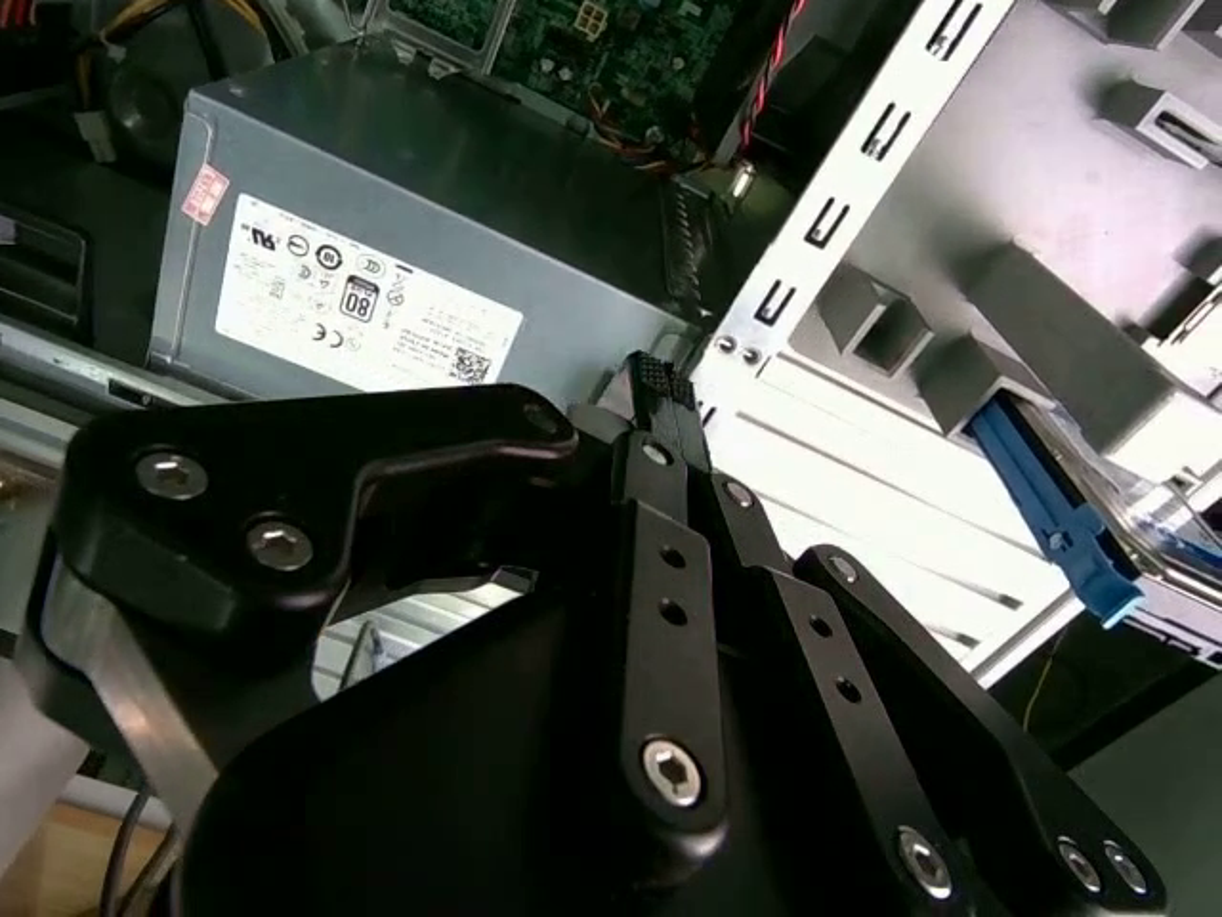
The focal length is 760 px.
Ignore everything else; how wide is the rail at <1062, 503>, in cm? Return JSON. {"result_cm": 2.1}
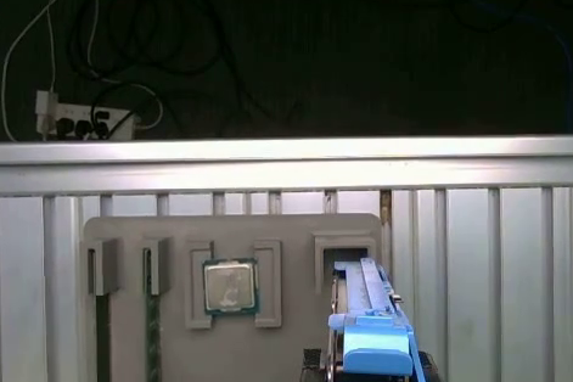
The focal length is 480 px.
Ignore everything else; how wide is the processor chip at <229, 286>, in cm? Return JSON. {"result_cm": 3.6}
